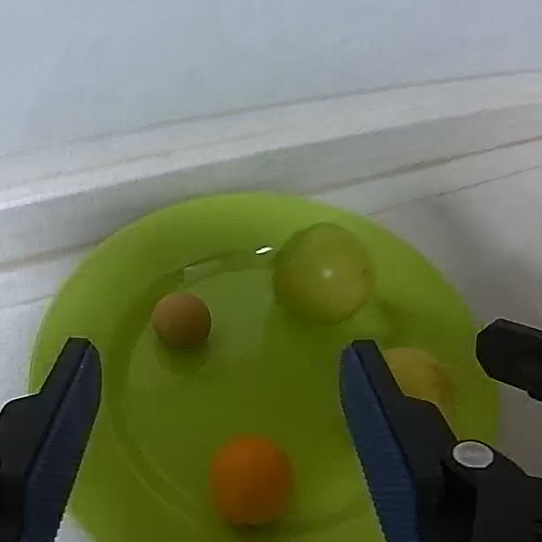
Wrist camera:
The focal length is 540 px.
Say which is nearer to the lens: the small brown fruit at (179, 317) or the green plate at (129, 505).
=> the green plate
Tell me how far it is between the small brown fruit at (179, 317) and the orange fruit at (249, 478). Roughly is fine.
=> 8 centimetres
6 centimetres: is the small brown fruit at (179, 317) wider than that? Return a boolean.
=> false
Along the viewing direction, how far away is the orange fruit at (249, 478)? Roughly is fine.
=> 19 centimetres
